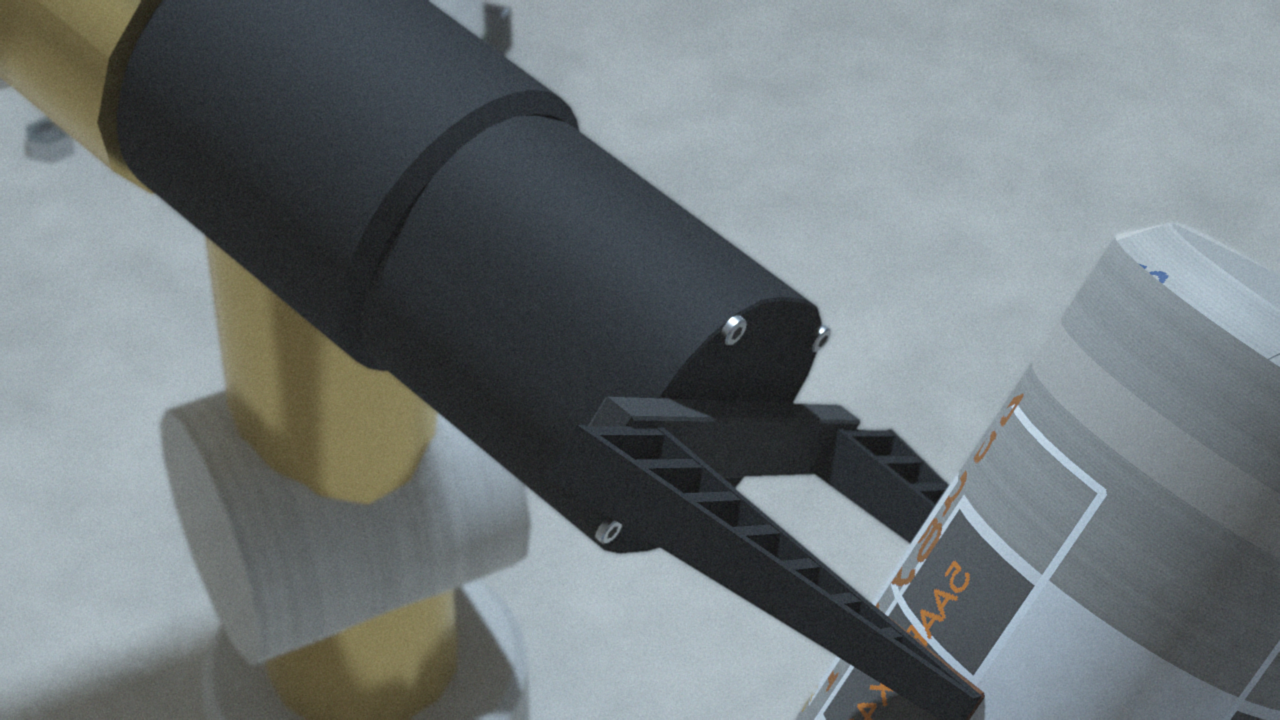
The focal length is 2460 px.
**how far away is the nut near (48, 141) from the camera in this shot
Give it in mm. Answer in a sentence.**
It's about 1075 millimeters away.

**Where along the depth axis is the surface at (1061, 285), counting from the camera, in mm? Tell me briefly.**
About 1013 millimeters from the camera.

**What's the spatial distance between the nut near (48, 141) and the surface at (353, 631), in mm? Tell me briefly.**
Just about 401 millimeters.

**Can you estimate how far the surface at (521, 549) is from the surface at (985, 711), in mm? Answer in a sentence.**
They're about 413 millimeters apart.

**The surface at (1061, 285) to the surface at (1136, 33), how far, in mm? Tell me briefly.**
Looks like 195 millimeters.

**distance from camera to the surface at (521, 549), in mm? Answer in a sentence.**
That's 760 millimeters.

